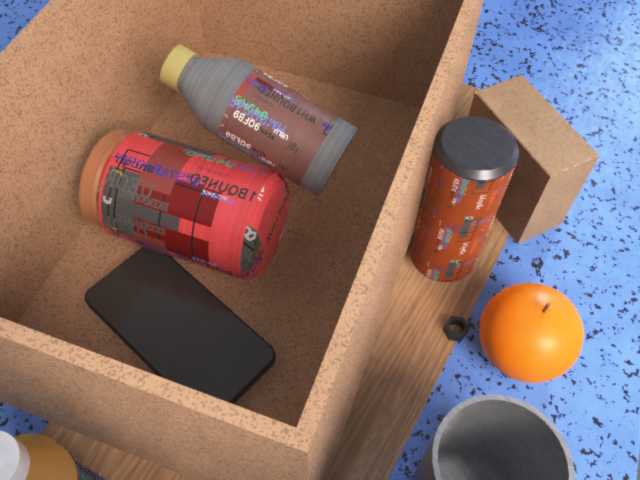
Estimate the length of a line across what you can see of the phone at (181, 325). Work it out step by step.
True size ≈ 6.9 cm
Edge pixels: (147, 364), (211, 292)
Size in the image = sqrt((211 - 147)^2 + (364 - 292)^2) = 96 px
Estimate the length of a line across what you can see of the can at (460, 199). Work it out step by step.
True size ≈ 5.0 cm
Edge pixels: (424, 184), (495, 213)
Size in the image = sqrt((495 - 424)^2 + (213 - 184)^2) = 77 px
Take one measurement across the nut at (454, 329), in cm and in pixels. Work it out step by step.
True size ≈ 2.0 cm
Edge pixels: (448, 339), (463, 318)
Size in the image = sqrt((463 - 448)^2 + (339 - 318)^2) = 26 px
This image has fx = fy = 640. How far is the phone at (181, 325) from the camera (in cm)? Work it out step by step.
Depth = focal length * true size / size in the image = 640 * 6.9 / 96 = 46.0 cm
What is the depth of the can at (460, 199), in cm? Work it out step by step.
Depth = focal length * true size / size in the image = 640 * 5.0 / 77 = 41.6 cm
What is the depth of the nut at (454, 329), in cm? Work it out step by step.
Depth = focal length * true size / size in the image = 640 * 2.0 / 26 = 49.2 cm
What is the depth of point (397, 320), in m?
0.483
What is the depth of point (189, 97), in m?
0.445
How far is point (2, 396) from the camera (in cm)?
42.5
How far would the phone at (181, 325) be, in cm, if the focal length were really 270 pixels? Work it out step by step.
Depth = focal length * true size / size in the image = 270 * 6.9 / 96 = 19.4 cm
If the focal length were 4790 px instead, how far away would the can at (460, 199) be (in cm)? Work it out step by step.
Depth = focal length * true size / size in the image = 4790 * 5.0 / 77 = 311.0 cm
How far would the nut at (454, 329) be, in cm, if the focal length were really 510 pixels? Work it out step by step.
Depth = focal length * true size / size in the image = 510 * 2.0 / 26 = 39.2 cm
